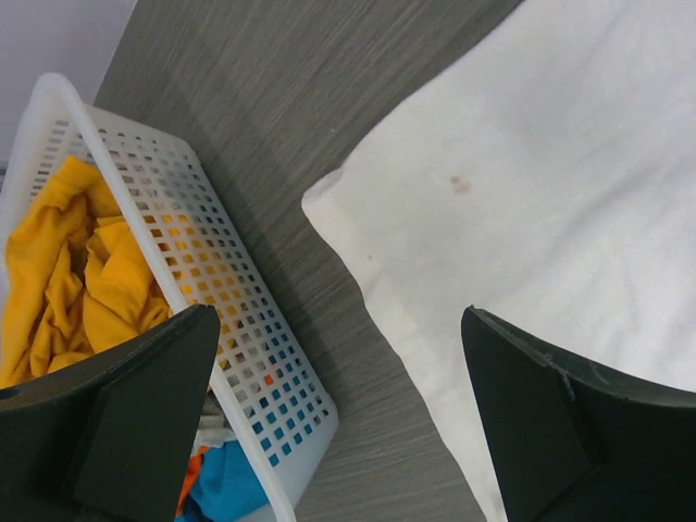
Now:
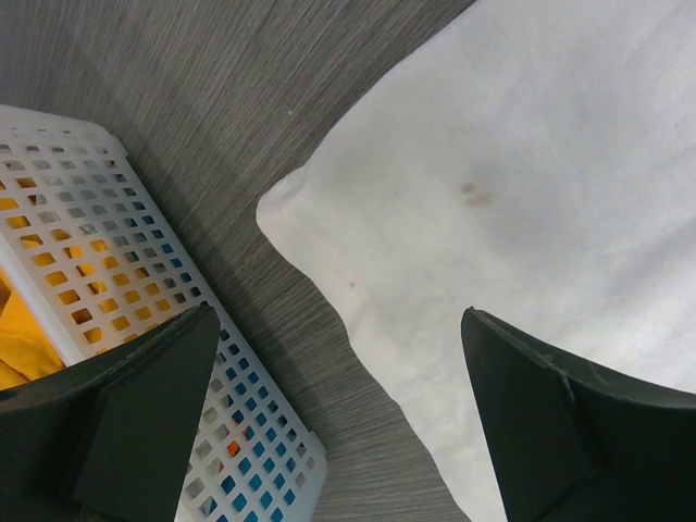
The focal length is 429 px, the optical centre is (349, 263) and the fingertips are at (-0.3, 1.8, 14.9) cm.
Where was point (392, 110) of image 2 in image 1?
[404, 126]
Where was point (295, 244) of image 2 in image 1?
[329, 225]
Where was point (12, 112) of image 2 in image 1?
[120, 121]
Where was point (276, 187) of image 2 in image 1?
[318, 183]
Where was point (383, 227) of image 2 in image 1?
[395, 211]
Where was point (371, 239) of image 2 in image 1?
[386, 221]
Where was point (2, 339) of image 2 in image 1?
[101, 286]
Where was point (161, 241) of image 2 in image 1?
[222, 227]
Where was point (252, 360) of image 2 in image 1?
[285, 329]
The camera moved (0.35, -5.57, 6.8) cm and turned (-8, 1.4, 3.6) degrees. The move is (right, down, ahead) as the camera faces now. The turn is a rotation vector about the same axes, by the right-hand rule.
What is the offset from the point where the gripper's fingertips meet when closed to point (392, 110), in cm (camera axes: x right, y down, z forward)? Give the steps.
Same point in image 1: (404, 126)
Lens distortion: small
Corrected for the turn = (404, 126) rotated by (8, -1.4, -3.6) degrees = (385, 54)
Shift in y = 54 - 110 = -56 px
Pixels from centre = 54 - 263 = -209 px
Depth = (focal length × move down - pixels from centre × move ahead) / shift = (429 × (-5.57) - (-209) × 6.8) / (-56) = (-2389.53 - (-1421.2)) / (-56) = -968.33 / (-56) = 17.3 cm
Right of the camera = (x - centre x) × depth / focal length = (392 - 349) × 17.3 / 429 = 1.7 cm
Down from the camera = (y - centre y) × depth / focal length = (110 - 263) × 17.3 / 429 = -6.2 cm
Offset = (right, down, depth) - fingertips = (1.7, -6.2, 17.3) - (-0.3, 1.8, 14.9) = (2.0, -8.0, 2.4) cm
Would closing now pinch that exact spot? no
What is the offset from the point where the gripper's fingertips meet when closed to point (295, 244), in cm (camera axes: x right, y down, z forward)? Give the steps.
Same point in image 1: (329, 225)
Lens distortion: small
Corrected for the turn = (329, 225) rotated by (8, -1.4, -3.6) degrees = (314, 165)
Shift in y = 165 - 244 = -79 px
Pixels from centre = 165 - 263 = -98 px
Depth = (focal length × move down - pixels from centre × move ahead) / shift = (429 × (-5.57) - (-98) × 6.8) / (-79) = (-2389.53 - (-666.4)) / (-79) = -1723.13 / (-79) = 21.8 cm
Right of the camera = (x - centre x) × depth / focal length = (295 - 349) × 21.8 / 429 = -2.7 cm
Down from the camera = (y - centre y) × depth / focal length = (244 - 263) × 21.8 / 429 = -1.0 cm
Offset = (right, down, depth) - fingertips = (-2.7, -1.0, 21.8) - (-0.3, 1.8, 14.9) = (-2.4, -2.8, 6.9) cm
Would closing now pinch that exact spot? no
